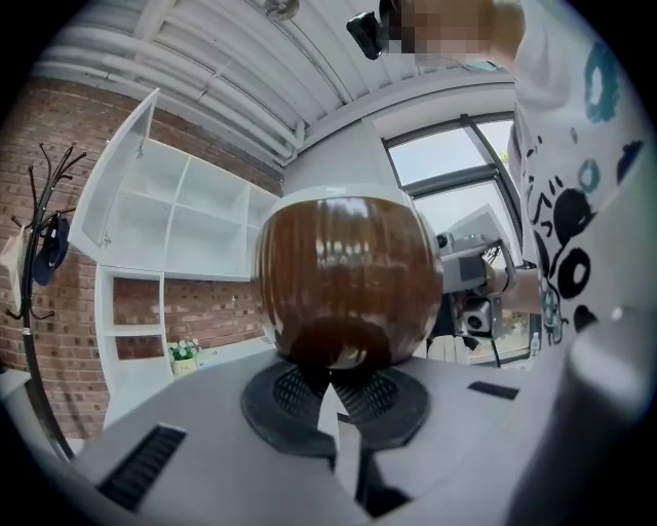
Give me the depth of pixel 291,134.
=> approximately 117.4 cm
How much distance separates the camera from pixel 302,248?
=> approximately 6.7 cm
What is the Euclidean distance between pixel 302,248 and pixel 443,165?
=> approximately 172.4 cm
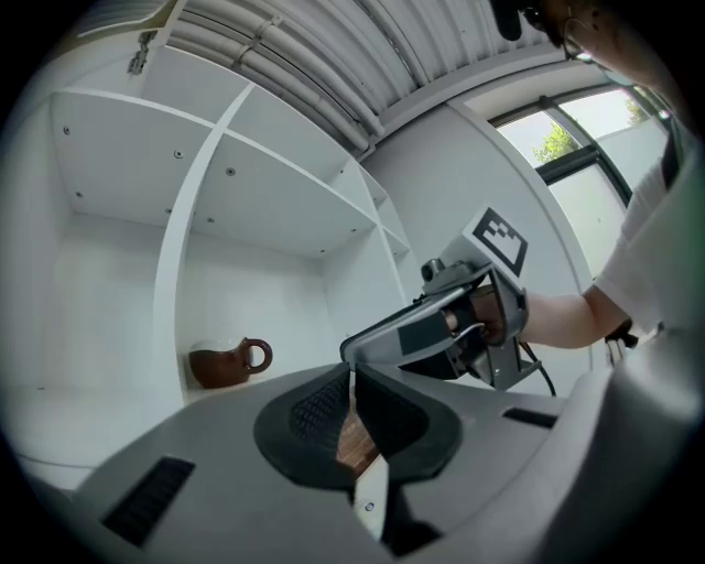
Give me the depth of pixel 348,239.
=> approximately 48.0 cm
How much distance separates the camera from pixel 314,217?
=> approximately 35.5 cm
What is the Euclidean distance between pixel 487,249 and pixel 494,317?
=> approximately 5.5 cm
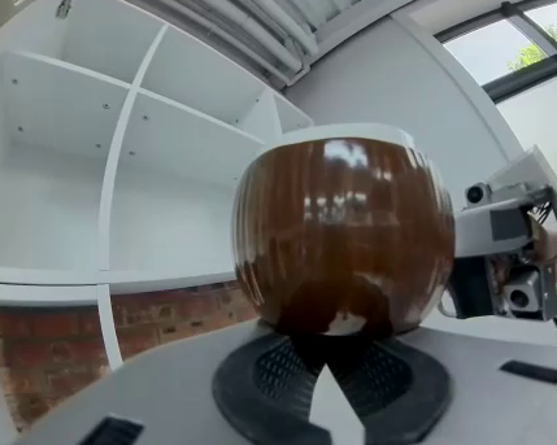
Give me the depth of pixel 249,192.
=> approximately 8.2 cm
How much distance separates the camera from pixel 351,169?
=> approximately 6.2 cm
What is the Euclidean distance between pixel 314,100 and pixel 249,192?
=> approximately 149.6 cm
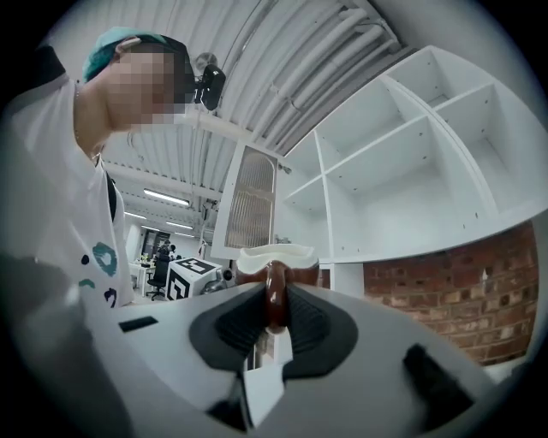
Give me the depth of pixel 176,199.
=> approximately 280.4 cm
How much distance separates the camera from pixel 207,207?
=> approximately 338.9 cm
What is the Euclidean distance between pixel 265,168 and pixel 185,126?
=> approximately 181.0 cm
